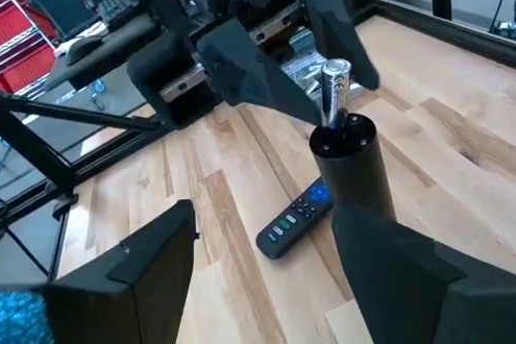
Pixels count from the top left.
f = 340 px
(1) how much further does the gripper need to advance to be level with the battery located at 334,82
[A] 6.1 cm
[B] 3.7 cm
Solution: A
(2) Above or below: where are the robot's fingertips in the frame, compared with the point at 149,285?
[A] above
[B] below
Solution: A
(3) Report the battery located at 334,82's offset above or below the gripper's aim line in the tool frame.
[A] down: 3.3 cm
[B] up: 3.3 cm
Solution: B
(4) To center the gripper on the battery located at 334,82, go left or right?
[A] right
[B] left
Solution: A
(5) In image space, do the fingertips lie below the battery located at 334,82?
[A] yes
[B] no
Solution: A
